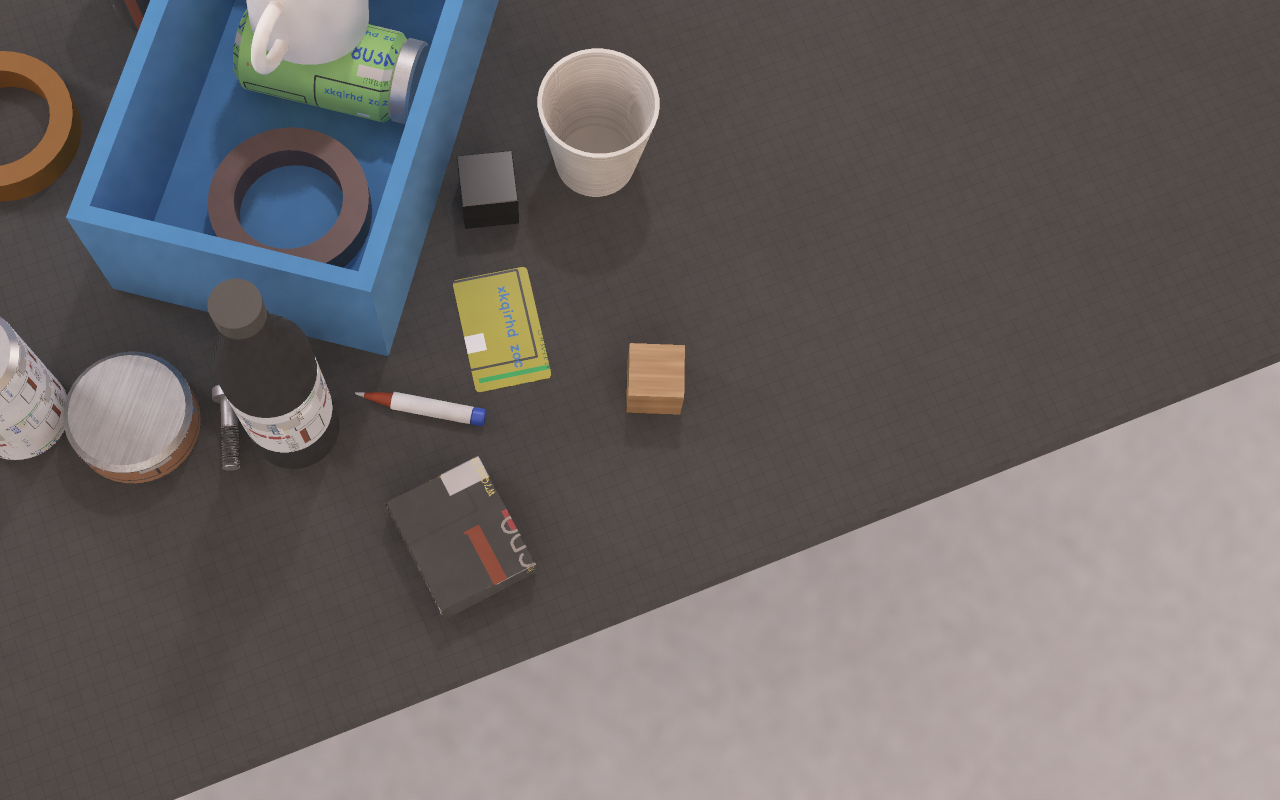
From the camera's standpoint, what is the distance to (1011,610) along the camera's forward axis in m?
1.986

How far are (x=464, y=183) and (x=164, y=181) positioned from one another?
217 mm

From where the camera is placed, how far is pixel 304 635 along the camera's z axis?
109.8cm

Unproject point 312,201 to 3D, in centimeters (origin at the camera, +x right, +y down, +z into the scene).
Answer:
(-23.5, -14.2, 119.2)

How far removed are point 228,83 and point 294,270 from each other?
0.241 meters

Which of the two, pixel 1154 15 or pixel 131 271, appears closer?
pixel 131 271

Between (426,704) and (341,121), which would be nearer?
(341,121)

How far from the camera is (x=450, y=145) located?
3.942ft

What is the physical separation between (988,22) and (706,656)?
920mm

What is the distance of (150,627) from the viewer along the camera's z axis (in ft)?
3.589

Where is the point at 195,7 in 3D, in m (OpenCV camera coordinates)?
(-0.310, -0.274, 1.159)

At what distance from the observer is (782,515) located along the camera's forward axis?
3.739 ft

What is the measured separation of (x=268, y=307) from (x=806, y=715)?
40.15 inches

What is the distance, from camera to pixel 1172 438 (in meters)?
2.065

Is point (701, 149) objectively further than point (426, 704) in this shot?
No

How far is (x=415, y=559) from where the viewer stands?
1.089 meters

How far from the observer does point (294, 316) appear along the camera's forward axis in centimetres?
112.9
